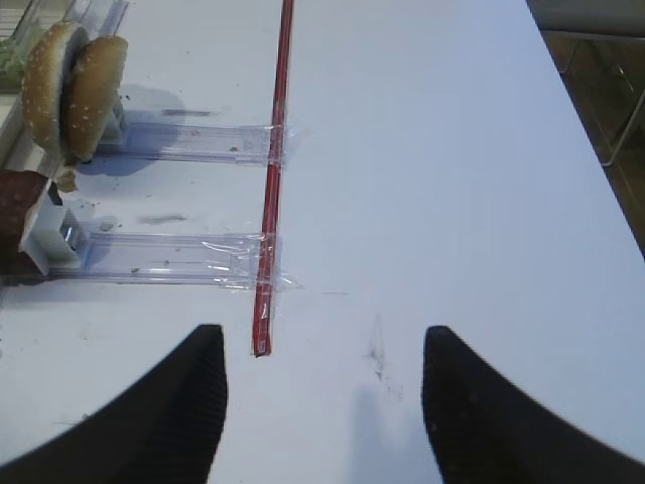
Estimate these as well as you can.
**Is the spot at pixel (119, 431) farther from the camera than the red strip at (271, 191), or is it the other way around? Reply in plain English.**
The red strip at (271, 191), by depth.

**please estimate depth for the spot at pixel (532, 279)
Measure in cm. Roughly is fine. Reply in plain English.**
Close to 34 cm.

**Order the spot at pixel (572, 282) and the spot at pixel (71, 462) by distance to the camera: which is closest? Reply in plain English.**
The spot at pixel (71, 462), by the look of it.

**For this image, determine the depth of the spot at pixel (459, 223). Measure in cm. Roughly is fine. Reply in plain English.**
Looks like 36 cm.

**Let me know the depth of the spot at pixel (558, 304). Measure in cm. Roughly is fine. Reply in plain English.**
That's 33 cm.

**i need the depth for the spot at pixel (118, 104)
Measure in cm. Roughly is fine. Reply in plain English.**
About 36 cm.

